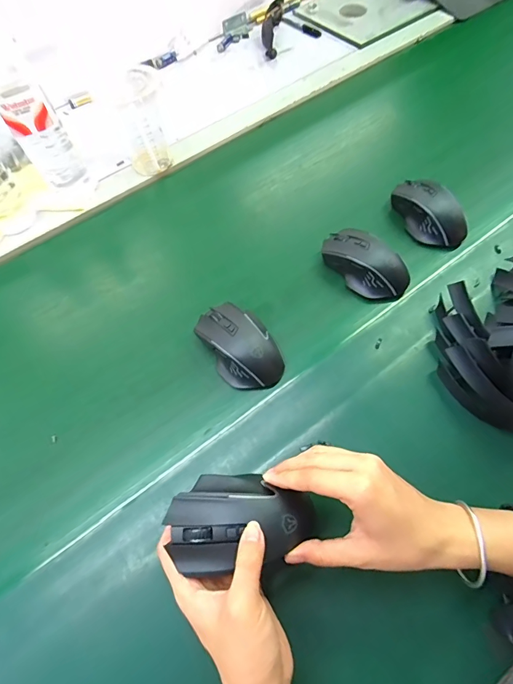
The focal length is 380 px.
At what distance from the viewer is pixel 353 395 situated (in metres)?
0.416

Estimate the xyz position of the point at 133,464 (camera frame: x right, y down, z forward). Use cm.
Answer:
(-13.3, 13.2, 41.3)

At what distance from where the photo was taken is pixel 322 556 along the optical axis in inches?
11.30

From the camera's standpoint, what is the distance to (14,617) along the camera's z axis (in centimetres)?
34.0

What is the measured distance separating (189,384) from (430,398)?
0.883 ft

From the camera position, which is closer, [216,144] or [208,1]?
[216,144]

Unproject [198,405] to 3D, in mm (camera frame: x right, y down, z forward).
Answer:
(-66, 71, 431)

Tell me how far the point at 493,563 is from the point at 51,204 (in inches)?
26.98

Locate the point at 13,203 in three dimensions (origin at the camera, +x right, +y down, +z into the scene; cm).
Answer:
(-36.3, -20.7, 57.0)

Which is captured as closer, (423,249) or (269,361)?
(269,361)

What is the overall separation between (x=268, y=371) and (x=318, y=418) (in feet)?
0.243

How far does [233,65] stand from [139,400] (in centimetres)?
69.0

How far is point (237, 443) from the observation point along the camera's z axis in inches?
15.71

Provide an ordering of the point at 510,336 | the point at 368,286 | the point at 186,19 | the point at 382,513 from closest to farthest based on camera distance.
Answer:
the point at 382,513, the point at 510,336, the point at 368,286, the point at 186,19

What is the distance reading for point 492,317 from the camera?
397 mm

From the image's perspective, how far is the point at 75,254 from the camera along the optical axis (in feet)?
2.292

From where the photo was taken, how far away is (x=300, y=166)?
1.961 feet

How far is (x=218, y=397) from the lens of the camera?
0.432 m

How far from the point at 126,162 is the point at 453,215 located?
0.501m

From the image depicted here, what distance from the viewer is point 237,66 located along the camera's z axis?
748 mm

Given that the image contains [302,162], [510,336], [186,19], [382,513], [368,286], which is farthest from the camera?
[186,19]

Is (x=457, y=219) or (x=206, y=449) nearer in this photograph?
(x=206, y=449)

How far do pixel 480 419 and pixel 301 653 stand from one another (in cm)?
27.6
